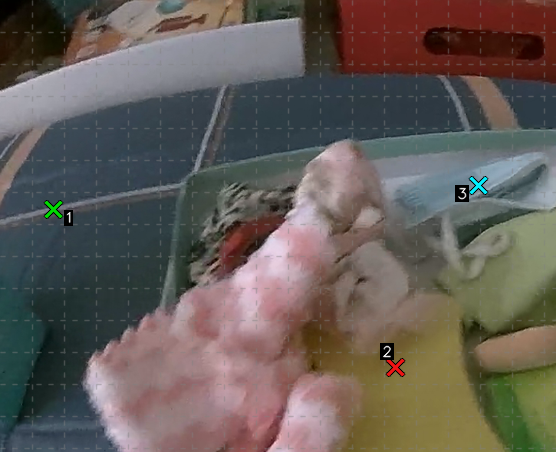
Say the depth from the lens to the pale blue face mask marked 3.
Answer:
233 mm.
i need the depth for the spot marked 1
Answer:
342 mm.
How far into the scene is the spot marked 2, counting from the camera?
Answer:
178 mm.
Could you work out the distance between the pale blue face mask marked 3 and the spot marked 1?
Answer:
300 mm.
